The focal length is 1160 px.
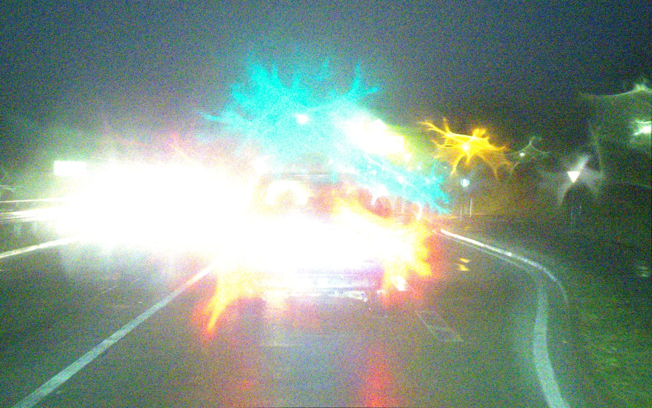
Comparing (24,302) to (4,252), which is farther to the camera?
(4,252)

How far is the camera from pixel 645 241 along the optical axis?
35303mm

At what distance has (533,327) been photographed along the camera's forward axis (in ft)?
42.6

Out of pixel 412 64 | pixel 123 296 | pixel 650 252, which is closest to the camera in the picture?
pixel 123 296

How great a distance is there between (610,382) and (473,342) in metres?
3.13

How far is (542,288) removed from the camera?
1899 centimetres

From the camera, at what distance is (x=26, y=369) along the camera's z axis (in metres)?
9.79

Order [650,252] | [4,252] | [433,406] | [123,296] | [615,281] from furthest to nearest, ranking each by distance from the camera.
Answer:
[650,252] > [4,252] > [615,281] > [123,296] > [433,406]

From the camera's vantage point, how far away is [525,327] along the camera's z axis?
13155mm

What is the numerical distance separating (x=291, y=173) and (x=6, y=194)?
84.4ft

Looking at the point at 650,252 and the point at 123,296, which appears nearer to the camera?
the point at 123,296

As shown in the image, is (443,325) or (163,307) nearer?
(443,325)

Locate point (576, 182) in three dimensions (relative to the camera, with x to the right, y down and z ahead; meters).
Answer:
(11.50, -0.80, 53.08)

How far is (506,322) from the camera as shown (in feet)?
44.1

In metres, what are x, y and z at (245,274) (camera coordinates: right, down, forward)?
(-0.85, 0.80, 12.60)

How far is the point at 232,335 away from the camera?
482 inches

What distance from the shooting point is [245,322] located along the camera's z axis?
12.6 meters

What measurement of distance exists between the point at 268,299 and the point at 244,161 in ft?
4.94

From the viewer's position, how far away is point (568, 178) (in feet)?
174

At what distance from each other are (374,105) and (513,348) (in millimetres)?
51899

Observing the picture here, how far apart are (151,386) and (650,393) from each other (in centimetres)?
368

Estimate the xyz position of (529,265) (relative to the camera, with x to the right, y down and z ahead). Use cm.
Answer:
(431, 137, 2434)

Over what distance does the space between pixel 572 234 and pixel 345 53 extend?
75.0 feet
